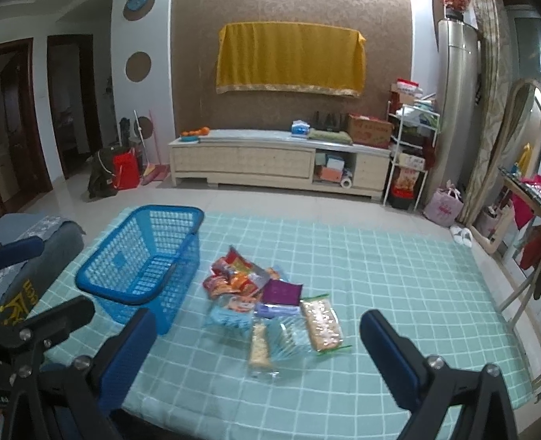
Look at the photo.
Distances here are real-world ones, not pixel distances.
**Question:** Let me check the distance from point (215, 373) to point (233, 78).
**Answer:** 1857mm.

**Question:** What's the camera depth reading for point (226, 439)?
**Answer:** 210mm.

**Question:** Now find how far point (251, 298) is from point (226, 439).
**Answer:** 236mm.

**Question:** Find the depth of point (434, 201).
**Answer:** 1485mm.

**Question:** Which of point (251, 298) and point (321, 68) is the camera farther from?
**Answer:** Point (321, 68).

